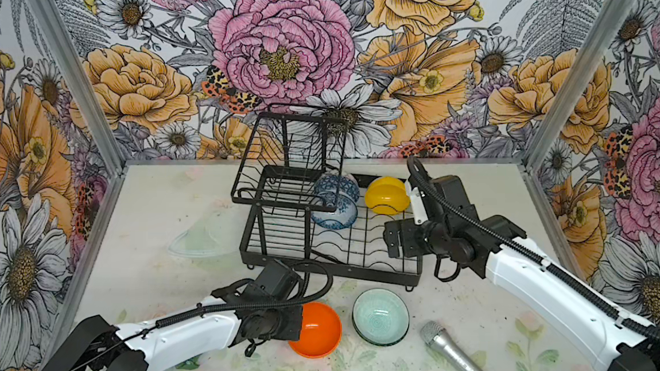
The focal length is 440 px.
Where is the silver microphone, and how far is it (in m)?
(434, 332), 0.874 m
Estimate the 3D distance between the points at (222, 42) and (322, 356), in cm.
72.1
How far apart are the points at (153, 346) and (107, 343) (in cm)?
5.3
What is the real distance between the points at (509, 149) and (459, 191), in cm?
72.4
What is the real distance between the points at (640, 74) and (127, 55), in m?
1.109
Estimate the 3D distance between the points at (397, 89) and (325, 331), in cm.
61.7
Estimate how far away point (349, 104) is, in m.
1.132
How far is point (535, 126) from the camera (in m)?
1.197
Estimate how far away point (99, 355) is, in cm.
49.9
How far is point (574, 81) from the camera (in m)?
1.053
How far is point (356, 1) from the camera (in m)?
0.934
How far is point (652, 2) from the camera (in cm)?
84.7
